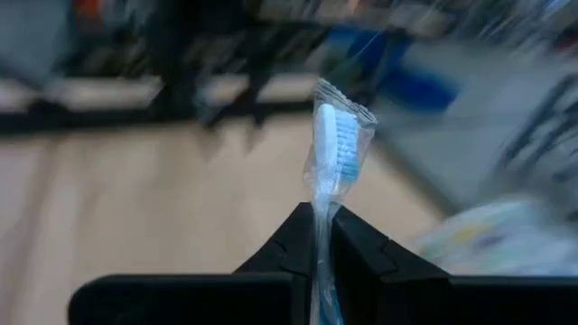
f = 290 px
How far away does the wooden table at [135, 208] sit from the point where this was shot, in centimeters? Roughly is fine.
Answer:
36 centimeters
How far away does the point at [169, 205] sit from the point where this was shot, in centimeters? Roughly is fine.
Answer:
37 centimeters
How far away does the wrapped blue toothbrush at [330, 143] sit from the point where this was shot, in centimeters? Roughly is fine.
Answer:
11 centimeters
How far away does the point at [100, 244] sit from the point where this was shot, in centimeters? Roughly is fine.
Answer:
31 centimeters
How far away does the point at [20, 280] sit from the point where this was shot, in centimeters? Roughly is fine.
Answer:
27 centimeters
How far away does the point at [51, 227] sit from the point where this was shot, in centimeters? Roughly is fine.
Answer:
32 centimeters
